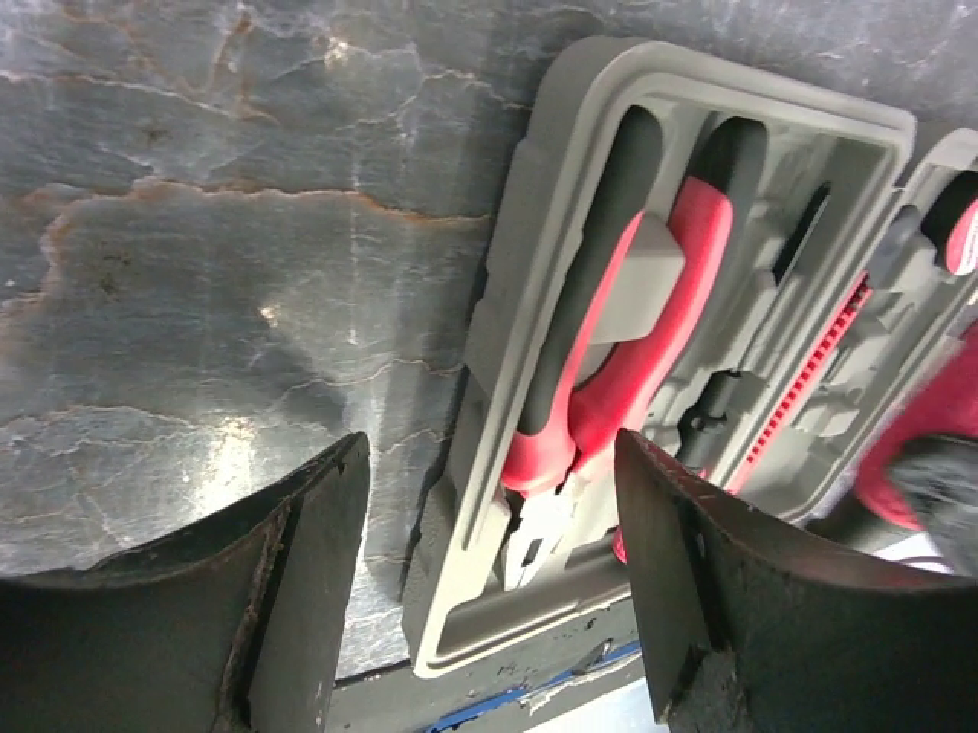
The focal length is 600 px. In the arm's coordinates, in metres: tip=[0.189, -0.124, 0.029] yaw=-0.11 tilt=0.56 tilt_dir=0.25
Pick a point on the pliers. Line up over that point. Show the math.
Pliers: at (561, 449)
Spot straight below the gripper: (490, 447)
Gap right in the image ≈ 0.020 m
Gap up in the image ≈ -0.010 m
Image right, in the arm's axes = (cos(yaw), sin(yaw)) = (cos(-0.11), sin(-0.11)) = (0.994, -0.110)
Image up, in the arm's axes = (-sin(yaw), cos(yaw)) = (0.110, 0.994)
Move = gap right · image right + gap up · image up = 0.020 · (0.994, -0.110) + (-0.010) · (0.110, 0.994) = (0.019, -0.012) m
Target = tip + move = (0.189, -0.124) + (0.019, -0.012) = (0.208, -0.136) m
Length of the move = √(0.019² + (-0.012)²) = 0.022 m
Lined up already (within 0.02 m)? 0.022 ≥ 0.02, so no
